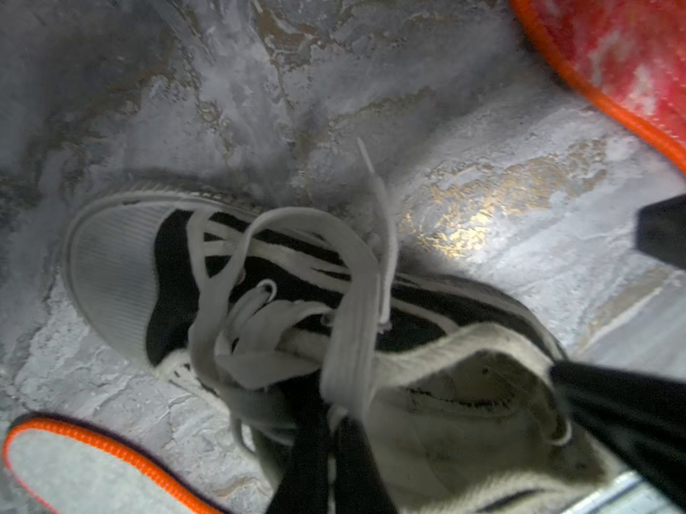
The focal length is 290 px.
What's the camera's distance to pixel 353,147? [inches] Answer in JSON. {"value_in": 5.8}
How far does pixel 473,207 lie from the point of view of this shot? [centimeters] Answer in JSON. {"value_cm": 15.7}
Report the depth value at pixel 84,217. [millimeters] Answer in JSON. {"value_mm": 150}
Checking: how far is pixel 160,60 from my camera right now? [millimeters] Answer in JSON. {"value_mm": 132}
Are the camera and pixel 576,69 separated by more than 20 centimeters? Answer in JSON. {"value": false}
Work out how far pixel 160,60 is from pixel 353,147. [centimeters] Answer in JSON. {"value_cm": 10.1}
